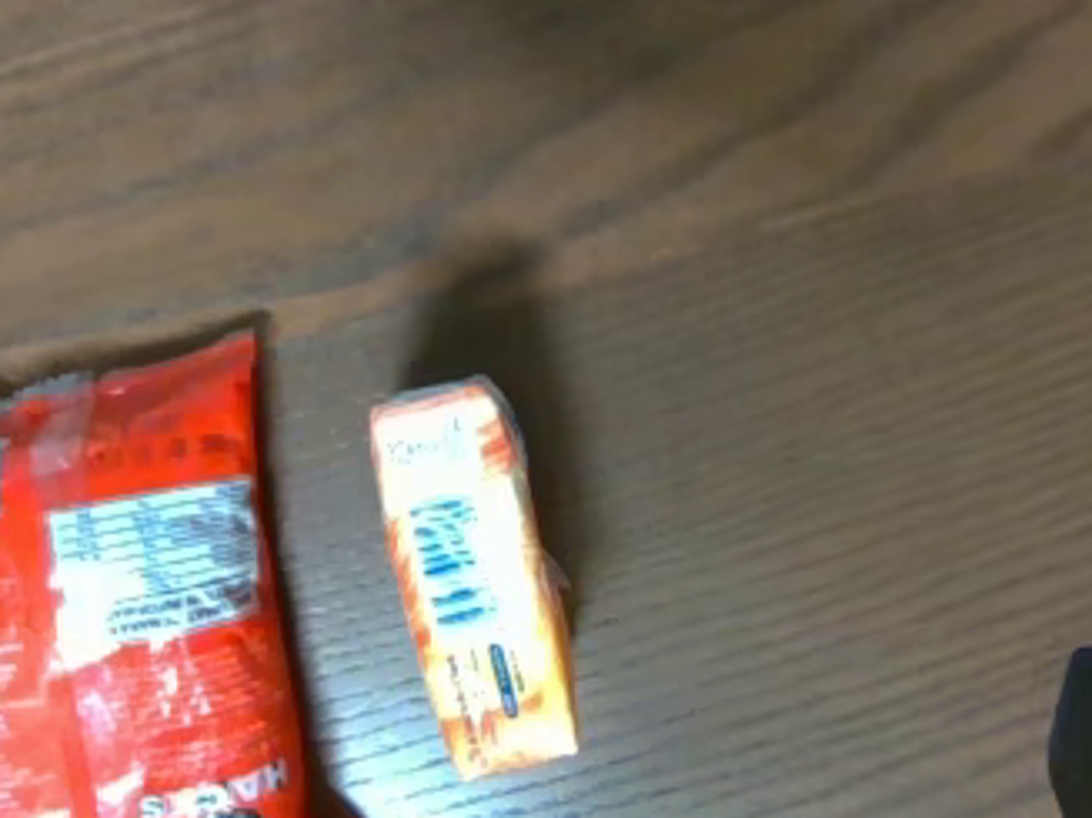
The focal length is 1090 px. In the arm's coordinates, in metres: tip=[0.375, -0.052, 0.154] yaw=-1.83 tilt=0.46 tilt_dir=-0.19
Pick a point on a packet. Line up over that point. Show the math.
Packet: at (465, 552)
Going straight down, the gripper lands at: (504, 570)
Error right in the picture ≈ -0.007 m
Error up in the picture ≈ 0.003 m
Picture right, in the arm's axes = (cos(yaw), sin(yaw)) = (cos(-1.83), sin(-1.83)) = (-0.256, -0.967)
Picture up, in the arm's axes = (-sin(yaw), cos(yaw)) = (0.967, -0.256)
Move = error right * picture right + error up * picture up = -0.007 * (-0.256, -0.967) + 0.003 * (0.967, -0.256) = (0.005, 0.006) m
Target = tip + move = (0.375, -0.052) + (0.005, 0.006) = (0.380, -0.046) m
Distance to move = sqrt(0.005^2 + 0.006^2) = 0.008 m
Lined up before moving (within 0.02 m)? 0.008 < 0.02, so yes
